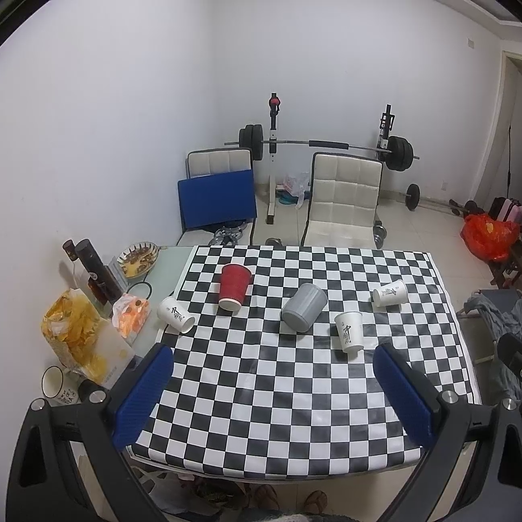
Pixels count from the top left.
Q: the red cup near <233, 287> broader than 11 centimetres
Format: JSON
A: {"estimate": false}
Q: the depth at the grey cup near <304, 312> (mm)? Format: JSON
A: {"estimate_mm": 579}
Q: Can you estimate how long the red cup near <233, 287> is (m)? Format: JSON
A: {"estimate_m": 0.13}
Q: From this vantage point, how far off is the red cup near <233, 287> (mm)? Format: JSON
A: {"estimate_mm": 647}
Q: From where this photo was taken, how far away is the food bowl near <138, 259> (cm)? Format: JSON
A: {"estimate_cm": 81}
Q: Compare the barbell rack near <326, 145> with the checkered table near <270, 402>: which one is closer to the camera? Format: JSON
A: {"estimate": "checkered table"}
